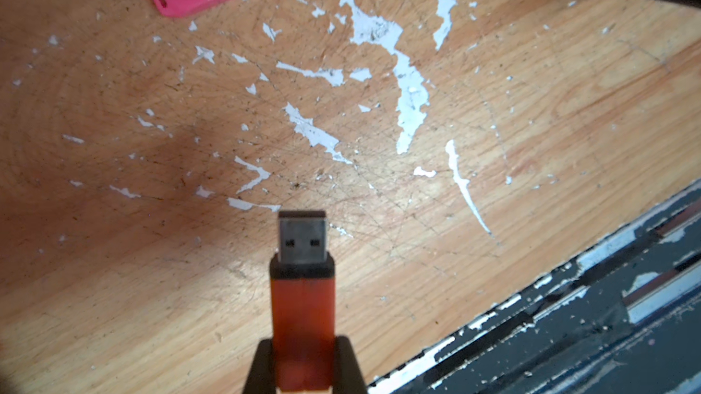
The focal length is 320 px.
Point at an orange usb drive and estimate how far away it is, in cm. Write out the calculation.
Position in the image: (303, 262)
Edge pixels: (300, 211), (305, 390)
Apparent size = √((305 − 300)² + (390 − 211)²) = 179 px
Actual size ≈ 4.8 cm
Distance from the camera = focal length × actual size / apparent size = 320 × 4.8 / 179 = 8.6 cm
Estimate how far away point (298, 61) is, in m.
0.134
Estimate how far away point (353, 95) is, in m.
0.140
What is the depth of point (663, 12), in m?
0.155
